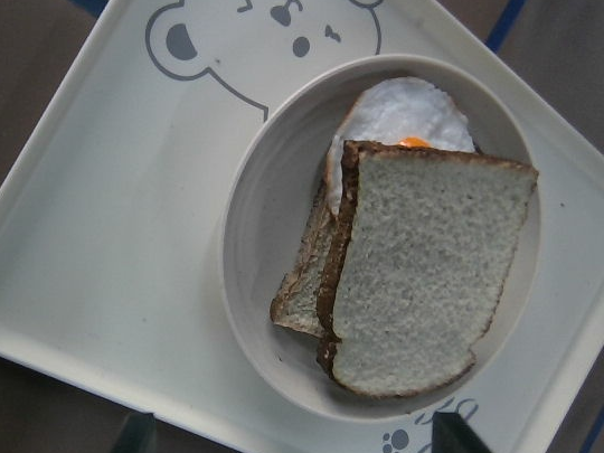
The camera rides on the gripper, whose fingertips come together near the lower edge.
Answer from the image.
(1) How far do the fingertips need to slide left or right to match up with the bread @ (423, 243) (m)? Round it.
Solution: 0.07 metres right
(2) How far ahead, along the approach direction, is the bread @ (423, 243) from the gripper fingers (m)? Round it.
Solution: about 0.10 metres
